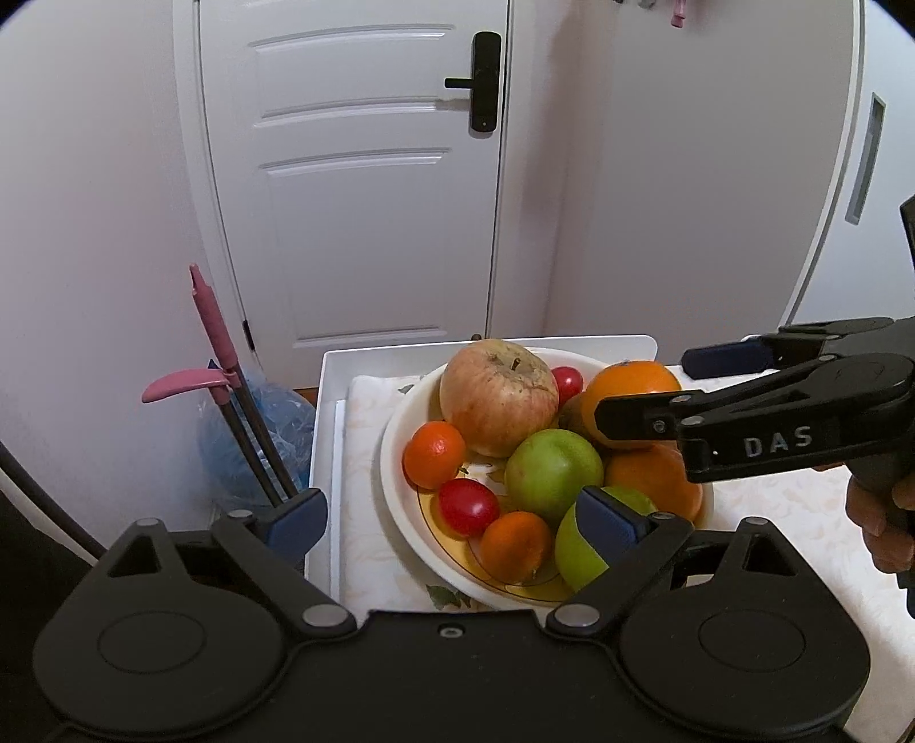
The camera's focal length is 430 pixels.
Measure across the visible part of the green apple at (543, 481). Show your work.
True size ≈ 5.0 cm
Endpoints: (517, 507), (586, 440)
Size in pixels = √((586 - 517)² + (507 - 440)²) = 96 px
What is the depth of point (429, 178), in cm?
100.4
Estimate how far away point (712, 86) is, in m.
0.44
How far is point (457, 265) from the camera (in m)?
1.20
